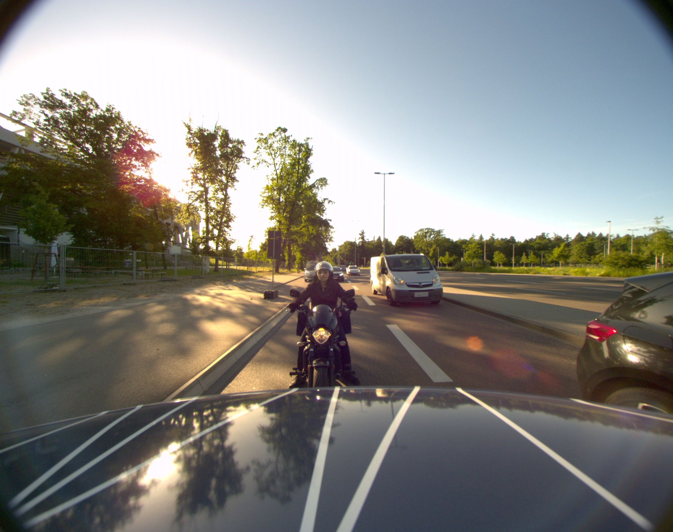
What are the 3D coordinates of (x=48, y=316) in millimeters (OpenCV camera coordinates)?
(-7992, 1322, 6523)

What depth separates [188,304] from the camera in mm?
8994

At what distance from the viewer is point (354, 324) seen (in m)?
2.83

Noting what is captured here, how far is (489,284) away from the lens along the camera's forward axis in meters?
16.9

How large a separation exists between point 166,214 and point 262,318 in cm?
3506

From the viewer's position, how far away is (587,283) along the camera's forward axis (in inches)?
667

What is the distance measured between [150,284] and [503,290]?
2196cm

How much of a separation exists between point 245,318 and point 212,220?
102ft

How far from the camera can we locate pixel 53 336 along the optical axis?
4.99m

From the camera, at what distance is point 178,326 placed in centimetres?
596

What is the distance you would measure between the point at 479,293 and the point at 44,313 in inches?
669

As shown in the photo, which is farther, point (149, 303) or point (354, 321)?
point (149, 303)

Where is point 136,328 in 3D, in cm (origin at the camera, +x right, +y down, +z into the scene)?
(-485, 143, 569)

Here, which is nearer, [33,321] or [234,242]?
[33,321]

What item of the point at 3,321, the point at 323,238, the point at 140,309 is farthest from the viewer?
the point at 323,238

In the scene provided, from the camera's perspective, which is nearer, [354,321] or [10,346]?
[354,321]

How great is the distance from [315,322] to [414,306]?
22.2 feet

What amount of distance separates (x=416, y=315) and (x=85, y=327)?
8.88 m

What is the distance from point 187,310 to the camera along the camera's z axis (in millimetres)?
7960

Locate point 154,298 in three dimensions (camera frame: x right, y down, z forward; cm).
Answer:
(-797, 128, 1028)

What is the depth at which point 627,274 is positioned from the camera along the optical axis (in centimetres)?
2072

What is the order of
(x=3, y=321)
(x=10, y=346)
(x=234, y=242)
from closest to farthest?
(x=10, y=346), (x=3, y=321), (x=234, y=242)

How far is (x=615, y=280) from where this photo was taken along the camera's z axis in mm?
17691
